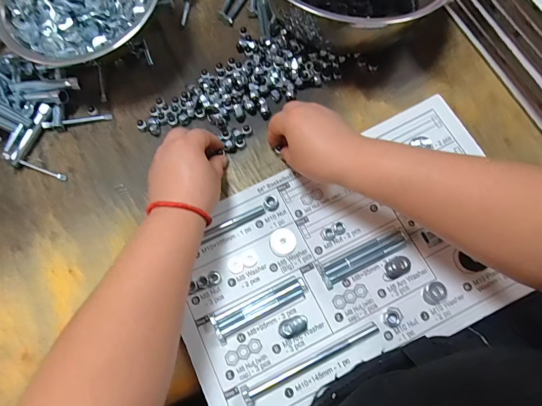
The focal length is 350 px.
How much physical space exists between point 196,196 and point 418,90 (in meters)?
0.327

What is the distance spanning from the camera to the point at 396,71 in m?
0.473

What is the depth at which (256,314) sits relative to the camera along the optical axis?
0.369m

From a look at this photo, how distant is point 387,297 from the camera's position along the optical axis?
0.376 metres

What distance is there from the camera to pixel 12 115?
1.438 feet

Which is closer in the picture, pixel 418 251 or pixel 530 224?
pixel 530 224

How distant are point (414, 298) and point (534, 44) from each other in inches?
12.53

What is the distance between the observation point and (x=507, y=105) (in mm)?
445

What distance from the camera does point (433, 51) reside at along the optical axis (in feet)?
1.573

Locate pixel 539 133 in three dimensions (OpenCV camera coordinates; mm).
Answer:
(332, -86, 435)

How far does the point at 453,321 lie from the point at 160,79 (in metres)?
0.462

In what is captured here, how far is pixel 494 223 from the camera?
280mm

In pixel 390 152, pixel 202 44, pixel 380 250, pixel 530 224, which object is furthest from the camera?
pixel 202 44

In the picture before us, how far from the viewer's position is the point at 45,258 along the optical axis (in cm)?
40.9

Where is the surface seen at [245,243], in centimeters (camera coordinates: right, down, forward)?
(-2.8, 4.6, 40.0)

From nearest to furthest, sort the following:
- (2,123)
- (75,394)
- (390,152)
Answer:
(75,394) < (390,152) < (2,123)

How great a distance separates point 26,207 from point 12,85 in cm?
17.0

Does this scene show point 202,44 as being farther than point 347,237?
Yes

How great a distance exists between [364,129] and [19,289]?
0.452 metres

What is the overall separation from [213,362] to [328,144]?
9.80 inches

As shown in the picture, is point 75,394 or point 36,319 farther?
point 36,319

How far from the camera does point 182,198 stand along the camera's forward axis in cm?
33.2

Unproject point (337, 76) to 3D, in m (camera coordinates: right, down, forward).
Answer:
(0.088, -0.168, 0.466)
